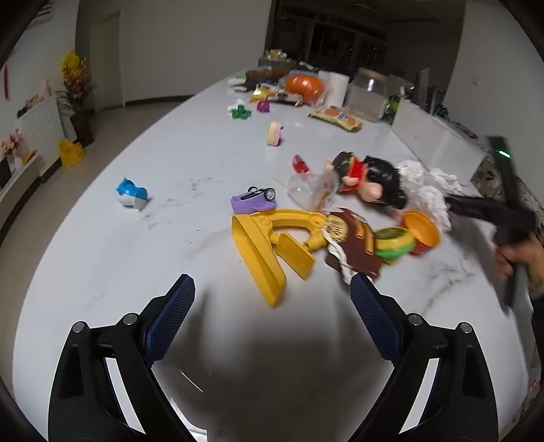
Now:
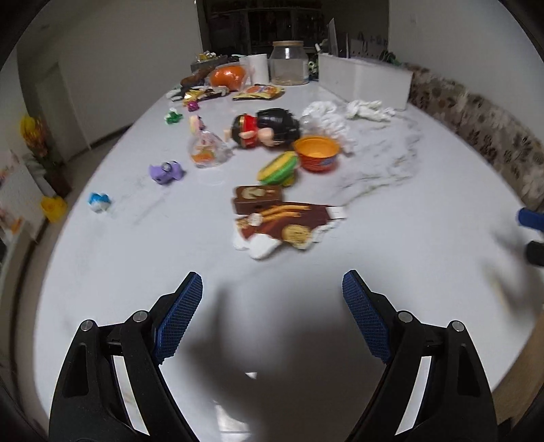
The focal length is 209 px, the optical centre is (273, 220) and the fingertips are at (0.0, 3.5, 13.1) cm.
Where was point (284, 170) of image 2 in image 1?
[400, 251]
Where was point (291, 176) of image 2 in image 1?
[397, 256]
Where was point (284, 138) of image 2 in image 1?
[387, 200]
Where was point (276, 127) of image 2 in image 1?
[387, 187]
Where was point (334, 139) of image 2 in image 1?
[433, 220]
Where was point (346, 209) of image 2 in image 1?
[433, 305]
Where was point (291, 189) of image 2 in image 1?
[390, 269]
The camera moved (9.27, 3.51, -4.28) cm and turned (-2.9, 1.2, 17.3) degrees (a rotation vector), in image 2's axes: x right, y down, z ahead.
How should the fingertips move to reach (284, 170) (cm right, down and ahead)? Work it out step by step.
Same point in image 1: (400, 251)
Lens distortion: too large to triangulate
Depth ~ 19.1 cm
Right of the camera = (x - centre x) * depth / focal length = (284 - 273) * 19.1 / 209 = 1.0 cm
Down from the camera = (y - centre y) * depth / focal length = (170 - 220) * 19.1 / 209 = -4.6 cm
From the fingertips = (right, down, depth) - fingertips = (1.0, -4.6, 19.1) - (0.0, 3.5, 13.1) = (1.0, -8.1, 6.0) cm
Between the fingers? no
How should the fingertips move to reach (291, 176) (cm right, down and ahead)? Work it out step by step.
Same point in image 1: (397, 256)
Lens distortion: too large to triangulate
Depth ~ 20.5 cm
Right of the camera = (x - centre x) * depth / focal length = (291 - 273) * 20.5 / 209 = 1.8 cm
Down from the camera = (y - centre y) * depth / focal length = (176 - 220) * 20.5 / 209 = -4.3 cm
From the fingertips = (right, down, depth) - fingertips = (1.8, -4.3, 20.5) - (0.0, 3.5, 13.1) = (1.8, -7.8, 7.4) cm
Between the fingers? no
